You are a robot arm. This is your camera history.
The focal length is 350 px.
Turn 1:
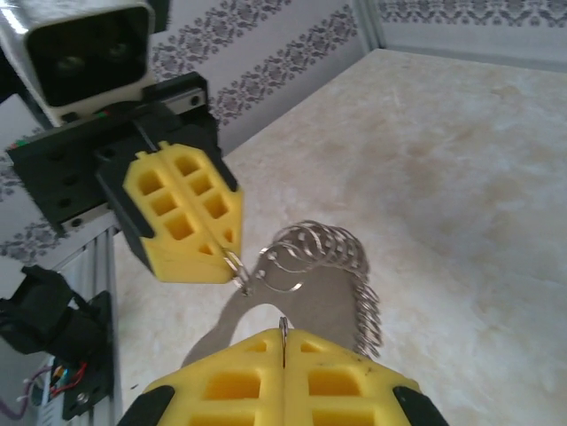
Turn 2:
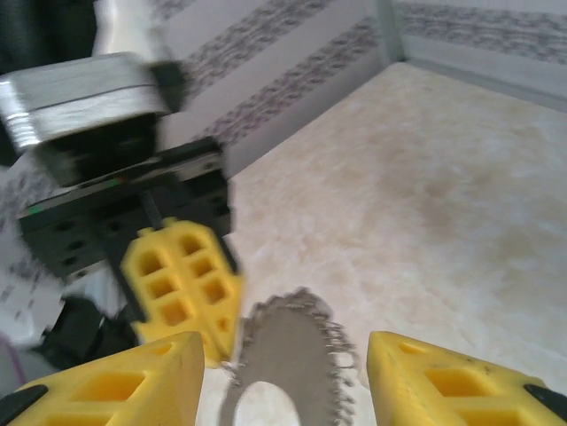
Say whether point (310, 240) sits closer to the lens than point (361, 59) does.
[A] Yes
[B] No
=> A
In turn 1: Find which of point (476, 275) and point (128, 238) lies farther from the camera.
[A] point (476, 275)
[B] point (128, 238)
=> A
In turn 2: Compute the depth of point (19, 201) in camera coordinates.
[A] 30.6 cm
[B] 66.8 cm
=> B
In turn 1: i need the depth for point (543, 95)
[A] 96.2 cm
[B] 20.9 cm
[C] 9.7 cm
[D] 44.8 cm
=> D
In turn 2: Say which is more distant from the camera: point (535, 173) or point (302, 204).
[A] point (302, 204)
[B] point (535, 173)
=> A
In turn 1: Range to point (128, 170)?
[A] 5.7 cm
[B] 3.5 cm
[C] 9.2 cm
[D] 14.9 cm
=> D
